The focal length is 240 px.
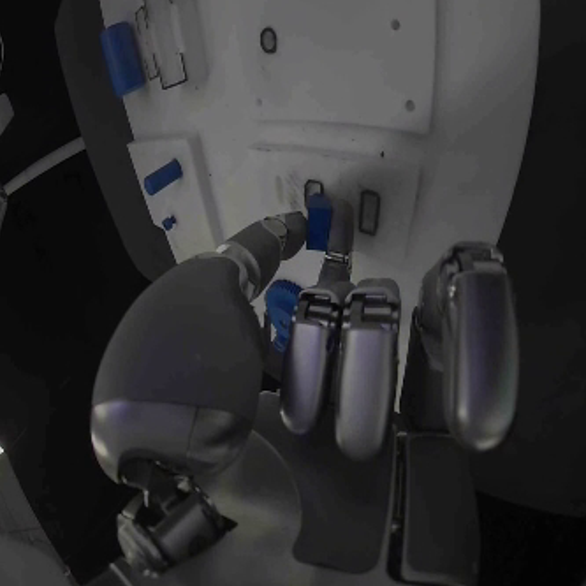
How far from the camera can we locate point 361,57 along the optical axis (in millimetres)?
86

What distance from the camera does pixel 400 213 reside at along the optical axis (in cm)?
12.2

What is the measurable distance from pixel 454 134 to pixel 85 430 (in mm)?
1307

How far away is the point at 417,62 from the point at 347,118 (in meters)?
0.043

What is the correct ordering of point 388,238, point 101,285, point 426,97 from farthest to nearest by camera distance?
point 101,285, point 388,238, point 426,97

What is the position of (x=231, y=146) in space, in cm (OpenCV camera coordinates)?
(-4.8, -9.2, 16.8)

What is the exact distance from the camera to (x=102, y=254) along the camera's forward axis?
87.7 cm

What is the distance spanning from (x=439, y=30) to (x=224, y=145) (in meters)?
0.160

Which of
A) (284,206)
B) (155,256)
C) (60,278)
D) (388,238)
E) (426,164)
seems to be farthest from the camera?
(60,278)

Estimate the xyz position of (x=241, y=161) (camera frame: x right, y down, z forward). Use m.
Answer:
(-0.040, -0.083, 0.171)

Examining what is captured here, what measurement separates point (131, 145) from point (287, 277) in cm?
23.7

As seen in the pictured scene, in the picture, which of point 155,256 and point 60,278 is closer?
point 155,256

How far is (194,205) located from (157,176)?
0.147ft

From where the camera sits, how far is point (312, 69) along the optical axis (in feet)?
0.329

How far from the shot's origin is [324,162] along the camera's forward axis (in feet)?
0.424

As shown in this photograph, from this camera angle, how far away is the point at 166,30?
4.39 inches

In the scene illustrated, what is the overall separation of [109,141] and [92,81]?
9.1cm

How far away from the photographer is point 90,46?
0.184 meters

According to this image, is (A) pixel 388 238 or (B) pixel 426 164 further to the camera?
(A) pixel 388 238

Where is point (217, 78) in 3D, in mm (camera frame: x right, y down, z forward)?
(-54, -125, 137)

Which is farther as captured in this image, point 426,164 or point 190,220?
point 190,220

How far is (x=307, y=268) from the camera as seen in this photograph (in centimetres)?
19.8

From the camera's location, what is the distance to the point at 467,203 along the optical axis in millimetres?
104
